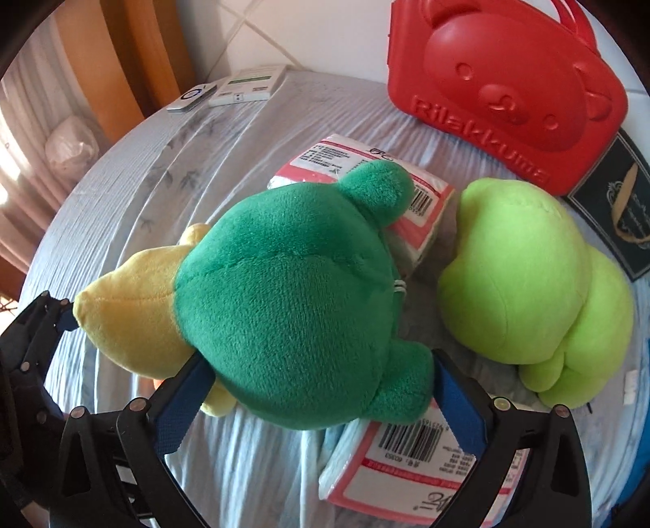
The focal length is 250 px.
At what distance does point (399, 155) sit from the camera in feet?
0.81

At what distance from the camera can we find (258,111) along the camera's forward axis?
28.1cm

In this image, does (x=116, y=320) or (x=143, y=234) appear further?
(x=143, y=234)

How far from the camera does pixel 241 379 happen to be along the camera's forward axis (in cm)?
8.1

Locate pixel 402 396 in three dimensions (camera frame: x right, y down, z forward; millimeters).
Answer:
(32, 46, 85)

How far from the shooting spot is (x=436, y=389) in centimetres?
9.2

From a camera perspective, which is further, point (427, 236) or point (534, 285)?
point (427, 236)

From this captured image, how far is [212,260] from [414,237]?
3.97 inches

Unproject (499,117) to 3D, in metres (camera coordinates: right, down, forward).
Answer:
(0.195, -0.174, 0.177)

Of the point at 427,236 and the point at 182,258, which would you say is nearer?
the point at 182,258

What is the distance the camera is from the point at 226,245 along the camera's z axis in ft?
0.28

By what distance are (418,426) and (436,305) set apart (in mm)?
100

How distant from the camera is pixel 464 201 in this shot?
13.7 cm

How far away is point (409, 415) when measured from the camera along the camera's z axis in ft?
0.28

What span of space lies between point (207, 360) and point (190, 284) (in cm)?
3.1

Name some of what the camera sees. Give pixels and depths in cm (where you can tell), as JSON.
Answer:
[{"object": "lime green plush", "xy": [528, 284], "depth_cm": 8.8}, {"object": "plush toy", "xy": [284, 293], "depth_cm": 7.9}, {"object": "dark box", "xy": [622, 211]}, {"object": "red bear-faced case", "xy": [500, 81]}]

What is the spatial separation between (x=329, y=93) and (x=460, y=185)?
0.808ft

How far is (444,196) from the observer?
141mm
